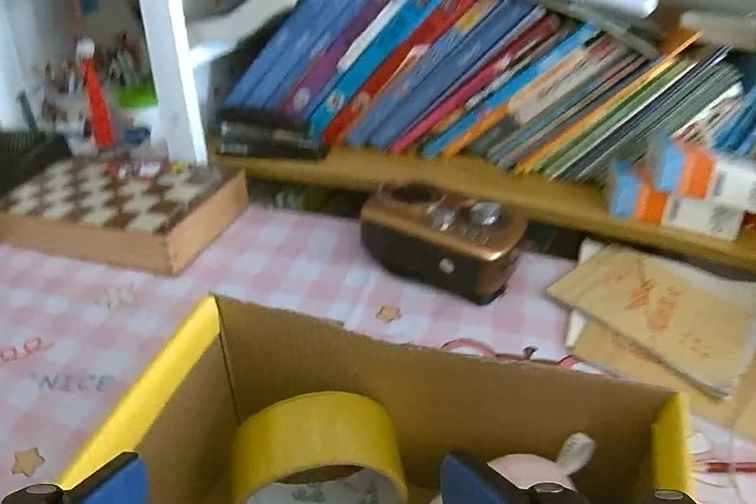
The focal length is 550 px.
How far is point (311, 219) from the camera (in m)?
0.569
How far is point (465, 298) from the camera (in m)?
0.447
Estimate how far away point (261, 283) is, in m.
0.488
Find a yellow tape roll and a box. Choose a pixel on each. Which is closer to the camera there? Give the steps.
Yellow tape roll: at (292, 494), depth: about 31.1 cm
Box: at (123, 214), depth: about 51.7 cm
Depths: 31.1 < 51.7
Closer to the camera: yellow tape roll
